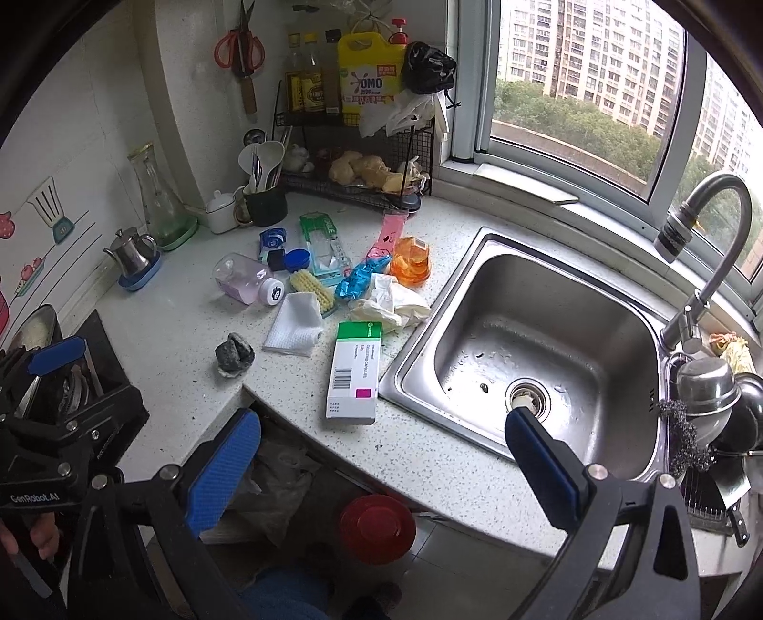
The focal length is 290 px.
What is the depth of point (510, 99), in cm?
43.9
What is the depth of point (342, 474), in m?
0.878
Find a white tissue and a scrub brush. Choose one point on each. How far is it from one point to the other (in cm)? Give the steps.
White tissue: pixel (295, 332), depth ≈ 36.8 cm
Scrub brush: pixel (303, 281), depth ≈ 40.2 cm
Difference in the image plane ≈ 7.3 cm
Depth difference = 40.2 − 36.8 = 3.4 cm
Total distance = √(difference in the image plane² + depth difference²) = √(7.3² + 3.4²) = 8.1 cm
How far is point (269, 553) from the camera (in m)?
0.723
